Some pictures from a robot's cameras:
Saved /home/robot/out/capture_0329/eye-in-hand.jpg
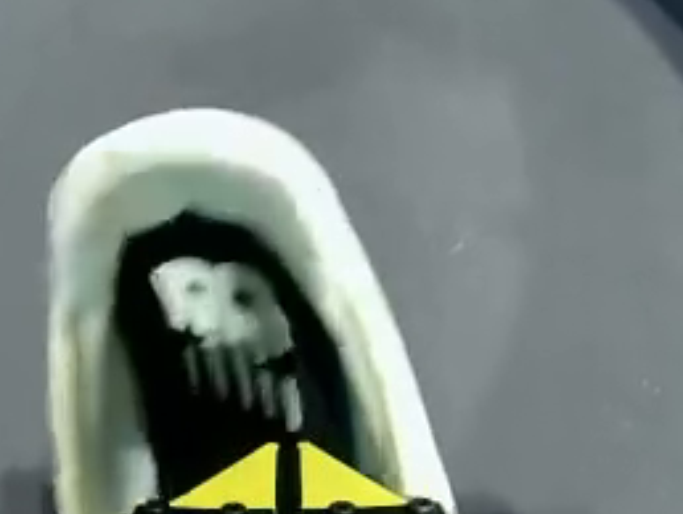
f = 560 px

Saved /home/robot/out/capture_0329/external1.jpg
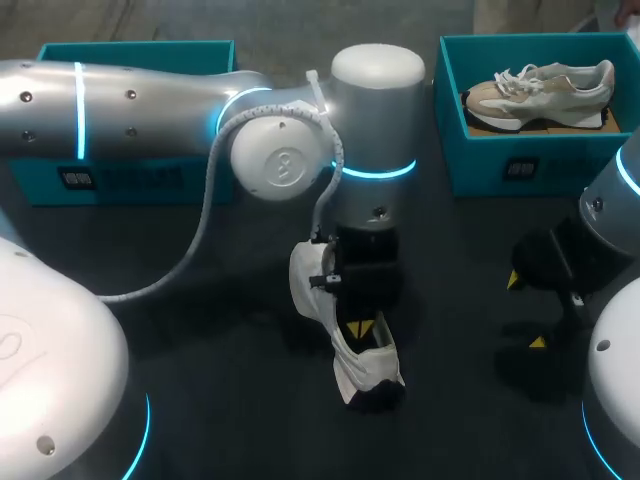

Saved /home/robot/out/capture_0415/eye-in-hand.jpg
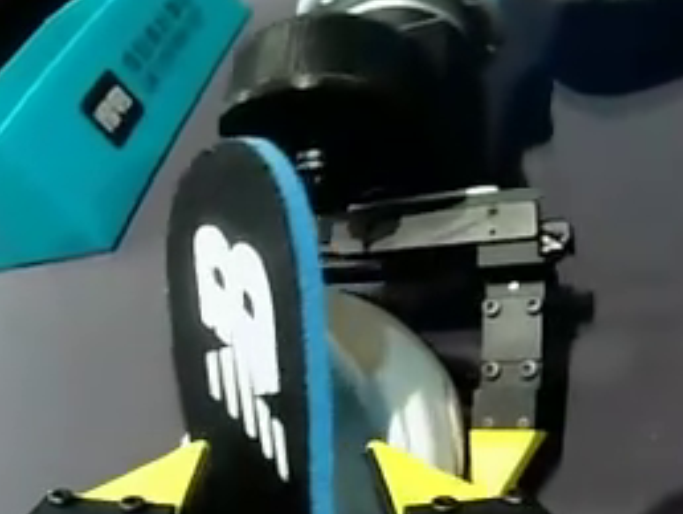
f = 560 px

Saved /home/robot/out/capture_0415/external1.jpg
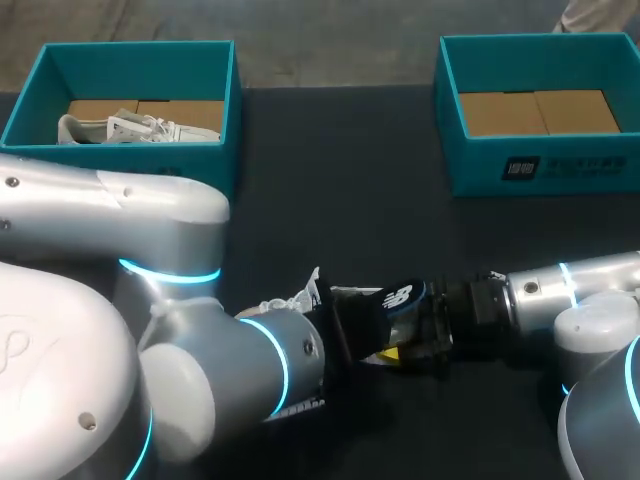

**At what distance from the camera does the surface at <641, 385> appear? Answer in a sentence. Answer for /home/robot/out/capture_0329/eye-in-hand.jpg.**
In camera coordinates, the surface at <641, 385> has a depth of 21.6 cm.

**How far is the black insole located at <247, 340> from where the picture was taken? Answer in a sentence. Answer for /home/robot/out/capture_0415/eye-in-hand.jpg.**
The distance between the lens and the black insole located at <247, 340> is 10.9 cm.

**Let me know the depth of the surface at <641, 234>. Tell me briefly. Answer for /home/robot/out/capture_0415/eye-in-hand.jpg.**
The depth of the surface at <641, 234> is 22.3 cm.

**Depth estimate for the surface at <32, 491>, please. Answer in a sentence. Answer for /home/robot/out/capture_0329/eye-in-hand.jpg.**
Relative to the camera, the surface at <32, 491> sits at a depth of 16.3 cm.

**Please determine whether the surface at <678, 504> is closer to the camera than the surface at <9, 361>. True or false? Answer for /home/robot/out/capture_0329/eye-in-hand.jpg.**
False.

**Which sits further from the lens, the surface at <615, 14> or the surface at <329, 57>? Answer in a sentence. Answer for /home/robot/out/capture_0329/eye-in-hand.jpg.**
Of the surface at <329, 57> and the surface at <615, 14>, the more distant from the viewpoint is the surface at <615, 14>.

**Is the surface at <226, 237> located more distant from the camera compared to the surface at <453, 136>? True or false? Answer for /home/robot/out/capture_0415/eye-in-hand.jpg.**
False.

